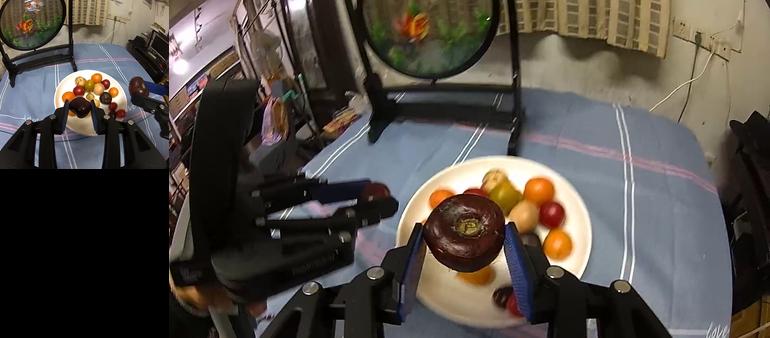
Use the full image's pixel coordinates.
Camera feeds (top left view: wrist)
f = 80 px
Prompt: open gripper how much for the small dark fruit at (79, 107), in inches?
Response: 1.2

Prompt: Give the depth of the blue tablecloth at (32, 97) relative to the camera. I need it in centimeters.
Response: 28.1

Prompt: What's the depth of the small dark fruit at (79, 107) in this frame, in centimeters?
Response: 10.5

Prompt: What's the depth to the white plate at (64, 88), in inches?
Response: 11.7

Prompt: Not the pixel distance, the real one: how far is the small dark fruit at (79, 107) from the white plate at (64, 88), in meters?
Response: 0.200

